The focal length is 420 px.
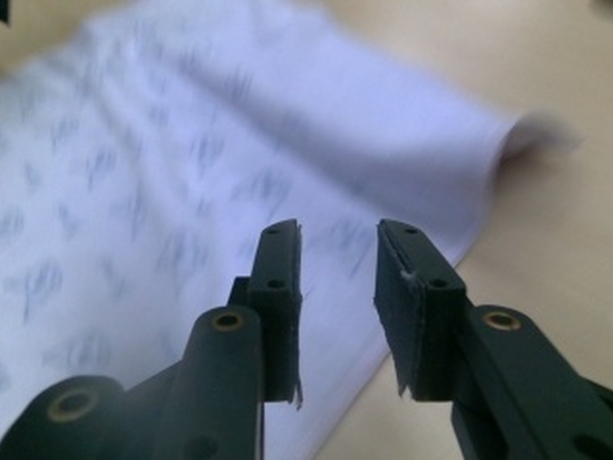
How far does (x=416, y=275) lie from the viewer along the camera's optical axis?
81 millimetres

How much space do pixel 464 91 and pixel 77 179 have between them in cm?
24.1

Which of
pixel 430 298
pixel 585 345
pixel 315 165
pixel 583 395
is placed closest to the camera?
pixel 583 395

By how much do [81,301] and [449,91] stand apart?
23.0cm

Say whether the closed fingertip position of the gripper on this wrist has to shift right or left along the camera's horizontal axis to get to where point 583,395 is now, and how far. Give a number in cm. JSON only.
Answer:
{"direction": "right", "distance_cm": 2.9}

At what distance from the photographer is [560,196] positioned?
196 millimetres

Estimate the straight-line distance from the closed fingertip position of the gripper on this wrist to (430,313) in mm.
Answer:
41

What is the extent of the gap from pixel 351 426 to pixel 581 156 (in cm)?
17.1

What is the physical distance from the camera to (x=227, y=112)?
26.7 cm

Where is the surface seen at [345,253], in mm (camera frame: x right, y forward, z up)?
(18, 195, -11)

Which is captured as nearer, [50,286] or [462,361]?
[462,361]

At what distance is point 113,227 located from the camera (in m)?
0.23

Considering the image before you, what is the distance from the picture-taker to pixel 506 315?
0.07 metres

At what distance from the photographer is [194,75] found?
11.56 inches

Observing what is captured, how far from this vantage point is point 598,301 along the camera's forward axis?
0.17m

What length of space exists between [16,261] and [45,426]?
8.39 inches

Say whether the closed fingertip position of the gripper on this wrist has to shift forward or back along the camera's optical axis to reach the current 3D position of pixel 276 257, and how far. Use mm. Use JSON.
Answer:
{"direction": "back", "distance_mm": 26}

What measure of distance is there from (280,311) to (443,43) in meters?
0.26

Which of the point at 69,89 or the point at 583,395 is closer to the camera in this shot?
the point at 583,395

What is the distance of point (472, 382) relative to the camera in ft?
0.23

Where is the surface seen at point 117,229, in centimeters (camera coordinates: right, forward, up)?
(-10.4, 22.7, 0.1)

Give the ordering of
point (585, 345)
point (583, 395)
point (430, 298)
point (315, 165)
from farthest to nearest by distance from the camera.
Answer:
point (315, 165) → point (585, 345) → point (430, 298) → point (583, 395)

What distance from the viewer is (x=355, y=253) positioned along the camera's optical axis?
0.19m

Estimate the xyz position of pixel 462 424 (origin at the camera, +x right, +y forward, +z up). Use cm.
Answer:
(2.7, 7.2, -3.4)

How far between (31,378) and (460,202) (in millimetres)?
213

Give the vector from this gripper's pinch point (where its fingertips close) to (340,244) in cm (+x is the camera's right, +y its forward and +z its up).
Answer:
(0.8, 8.6, 0.0)
